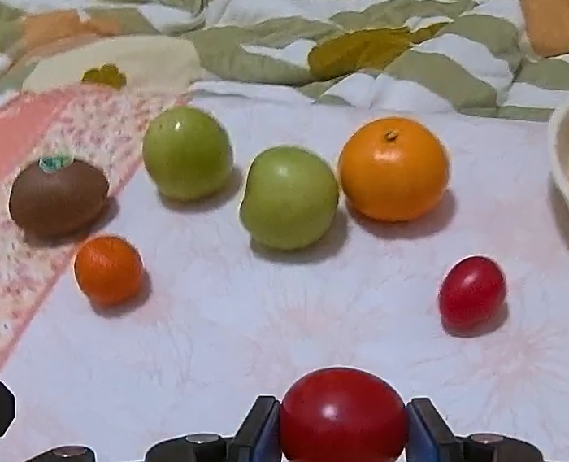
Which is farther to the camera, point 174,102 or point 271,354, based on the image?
point 174,102

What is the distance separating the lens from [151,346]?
0.29m

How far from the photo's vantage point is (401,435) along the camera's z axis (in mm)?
128

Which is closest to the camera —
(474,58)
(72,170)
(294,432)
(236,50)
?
(294,432)

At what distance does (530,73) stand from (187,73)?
48.4 cm

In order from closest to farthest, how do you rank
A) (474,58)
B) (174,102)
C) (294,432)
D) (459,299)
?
1. (294,432)
2. (459,299)
3. (174,102)
4. (474,58)

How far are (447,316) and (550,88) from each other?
617 millimetres

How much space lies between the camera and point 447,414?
23.7cm

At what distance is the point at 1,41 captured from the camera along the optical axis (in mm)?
991

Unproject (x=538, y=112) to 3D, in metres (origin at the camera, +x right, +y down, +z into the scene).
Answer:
(0.317, -0.153, 0.710)

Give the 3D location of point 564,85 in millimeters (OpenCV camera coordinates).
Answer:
(381, -206, 759)

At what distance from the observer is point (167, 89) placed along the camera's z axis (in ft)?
2.77

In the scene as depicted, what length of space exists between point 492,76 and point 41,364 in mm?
654

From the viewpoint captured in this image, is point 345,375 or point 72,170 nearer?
point 345,375

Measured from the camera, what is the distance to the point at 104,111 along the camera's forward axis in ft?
1.50

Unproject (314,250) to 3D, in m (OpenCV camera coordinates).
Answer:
(0.016, 0.010, 0.319)

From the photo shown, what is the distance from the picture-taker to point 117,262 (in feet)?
0.97

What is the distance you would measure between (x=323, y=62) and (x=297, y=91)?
0.05 m

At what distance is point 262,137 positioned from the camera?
40.0 cm

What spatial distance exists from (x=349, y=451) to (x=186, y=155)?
0.24 m

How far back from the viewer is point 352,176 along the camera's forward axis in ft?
1.01

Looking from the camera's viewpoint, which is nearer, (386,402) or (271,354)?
(386,402)

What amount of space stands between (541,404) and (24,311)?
268mm
